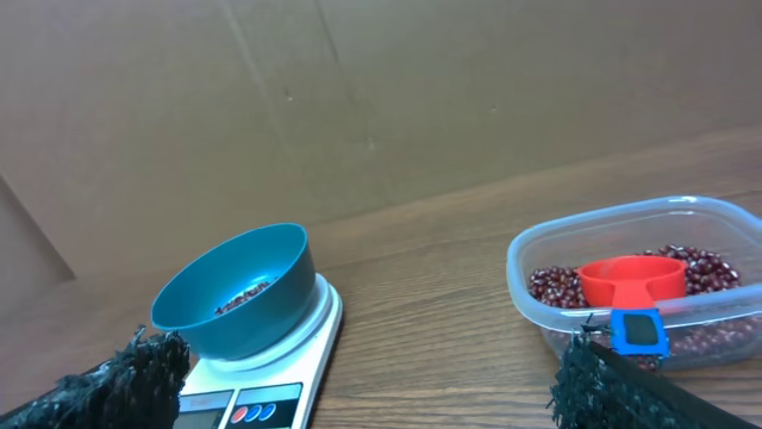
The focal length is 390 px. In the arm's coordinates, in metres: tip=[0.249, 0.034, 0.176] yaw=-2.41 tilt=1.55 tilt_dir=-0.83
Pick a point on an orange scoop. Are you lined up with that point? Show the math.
Orange scoop: at (655, 281)
Going straight down, the gripper lands: below the picture
Offset right in the picture: about 0.140 m
Offset up in the picture: about 0.129 m
Picture right, in the arm's axes = (cos(yaw), sin(yaw)) = (cos(-2.41), sin(-2.41)) = (-0.744, -0.668)
Picture up, in the arm's axes = (-sin(yaw), cos(yaw)) = (0.668, -0.744)
Move = offset right * picture right + offset up * picture up = 0.140 * (-0.744, -0.668) + 0.129 * (0.668, -0.744) = (-0.018, -0.189) m
New position = tip + move = (0.249, 0.034) + (-0.018, -0.189) = (0.231, -0.155) m
Length of the move = sqrt((-0.018)^2 + (-0.189)^2) = 0.190 m
Lined up (within 0.02 m)? 0.190 >= 0.02, so no
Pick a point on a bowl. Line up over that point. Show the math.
Bowl: at (266, 255)
Going straight down, the gripper lands: below the picture
Offset right in the picture: about -0.188 m
Offset up in the picture: about 0.328 m
Picture right, in the arm's axes = (cos(yaw), sin(yaw)) = (cos(-2.41), sin(-2.41)) = (-0.744, -0.668)
Picture up, in the arm's axes = (-sin(yaw), cos(yaw)) = (0.668, -0.744)
Move = offset right * picture right + offset up * picture up = -0.188 * (-0.744, -0.668) + 0.328 * (0.668, -0.744) = (0.359, -0.118) m
New position = tip + move = (0.249, 0.034) + (0.359, -0.118) = (0.608, -0.084) m
Length of the move = sqrt(0.359^2 + (-0.118)^2) = 0.378 m
Lined up before moving (within 0.02 m)? 0.378 >= 0.02, so no
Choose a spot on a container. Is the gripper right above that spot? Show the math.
Container: at (703, 222)
Going straight down, the gripper lands: below the picture
Offset right in the picture: about 0.207 m
Offset up in the picture: about 0.183 m
Picture right, in the arm's axes = (cos(yaw), sin(yaw)) = (cos(-2.41), sin(-2.41)) = (-0.744, -0.668)
Picture up, in the arm's axes = (-sin(yaw), cos(yaw)) = (0.668, -0.744)
Move = offset right * picture right + offset up * picture up = 0.207 * (-0.744, -0.668) + 0.183 * (0.668, -0.744) = (-0.032, -0.274) m
New position = tip + move = (0.249, 0.034) + (-0.032, -0.274) = (0.217, -0.240) m
Length of the move = sqrt((-0.032)^2 + (-0.274)^2) = 0.276 m
Lined up (within 0.02 m)? 0.276 >= 0.02, so no
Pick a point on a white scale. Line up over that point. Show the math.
White scale: at (253, 392)
Going straight down, the gripper lands: below the picture
Offset right in the picture: about -0.178 m
Offset up in the picture: about 0.170 m
Picture right, in the arm's axes = (cos(yaw), sin(yaw)) = (cos(-2.41), sin(-2.41)) = (-0.744, -0.668)
Picture up, in the arm's axes = (-sin(yaw), cos(yaw)) = (0.668, -0.744)
Move = offset right * picture right + offset up * picture up = -0.178 * (-0.744, -0.668) + 0.170 * (0.668, -0.744) = (0.246, -0.008) m
New position = tip + move = (0.249, 0.034) + (0.246, -0.008) = (0.495, 0.026) m
Length of the move = sqrt(0.246^2 + (-0.008)^2) = 0.246 m
Lined up before moving (within 0.02 m)? 0.246 >= 0.02, so no
